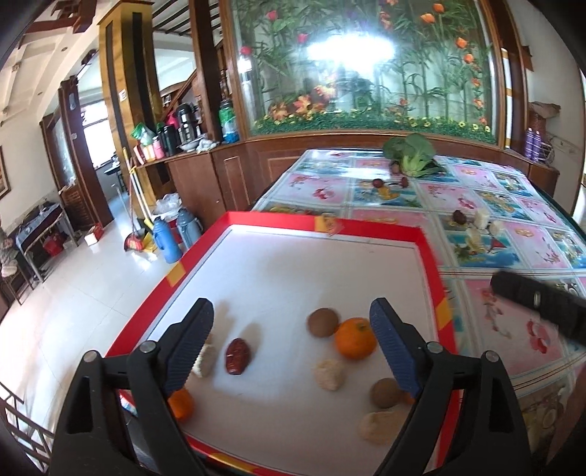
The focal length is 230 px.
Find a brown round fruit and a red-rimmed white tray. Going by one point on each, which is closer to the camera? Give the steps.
Brown round fruit: pixel (322, 321), depth ≈ 15.9 cm
Red-rimmed white tray: pixel (278, 219), depth ≈ 29.3 cm
Depths: 15.9 < 29.3
Answer: brown round fruit
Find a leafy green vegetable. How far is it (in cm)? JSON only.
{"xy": [412, 153], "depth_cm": 42.7}
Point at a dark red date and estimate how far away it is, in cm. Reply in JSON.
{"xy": [237, 356], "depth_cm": 14.4}
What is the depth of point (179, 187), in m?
1.530
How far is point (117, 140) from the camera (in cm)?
146.2
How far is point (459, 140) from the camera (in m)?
1.002
